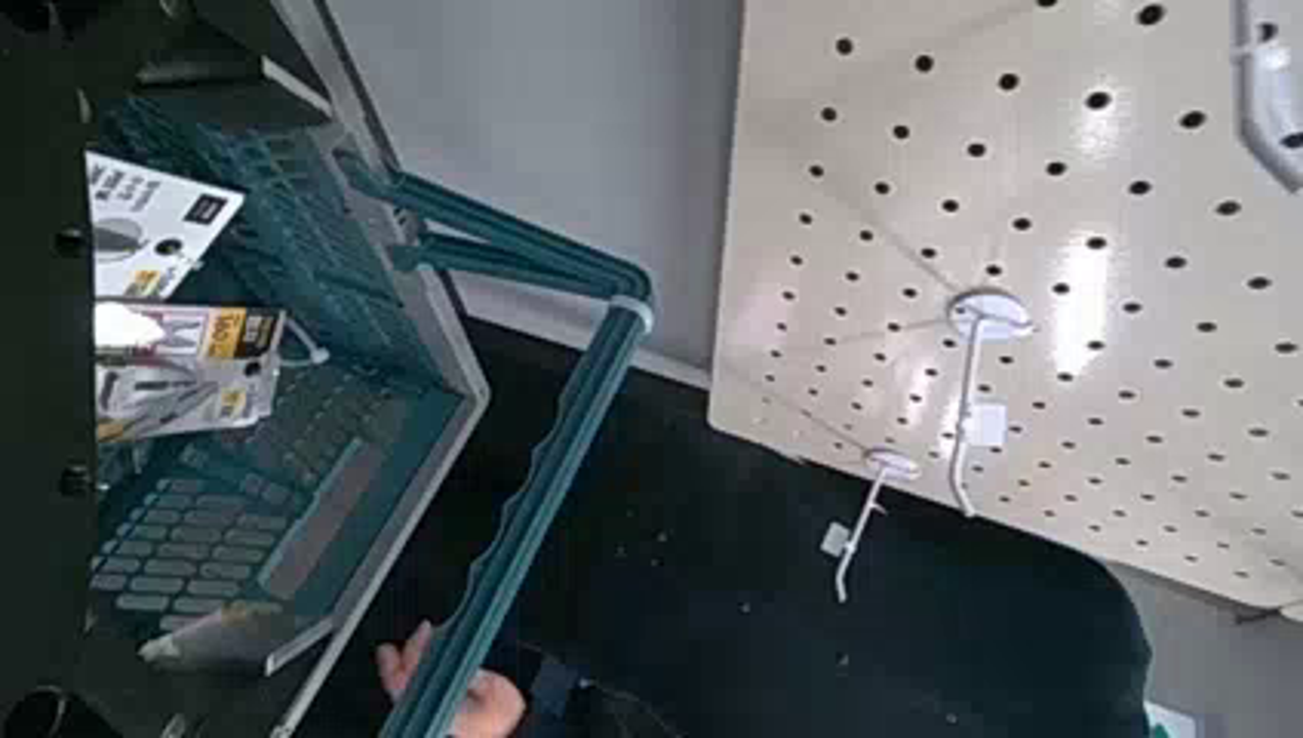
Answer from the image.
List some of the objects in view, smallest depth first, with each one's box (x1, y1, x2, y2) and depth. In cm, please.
1. white pegboard: [710, 0, 1303, 606], 24.2 cm
2. white blister package: [95, 301, 286, 443], 30.5 cm
3. white metal pegboard hook: [950, 289, 1033, 517], 31.5 cm

